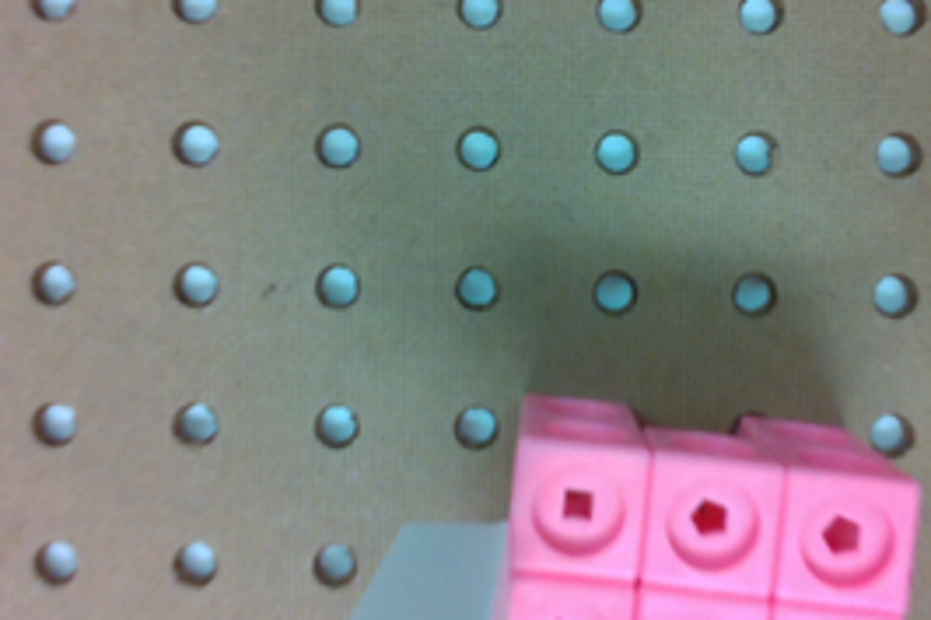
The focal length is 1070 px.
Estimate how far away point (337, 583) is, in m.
0.192
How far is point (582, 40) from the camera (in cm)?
18.7
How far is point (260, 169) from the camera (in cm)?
18.7
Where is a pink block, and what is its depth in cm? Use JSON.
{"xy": [712, 516], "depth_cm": 15.7}
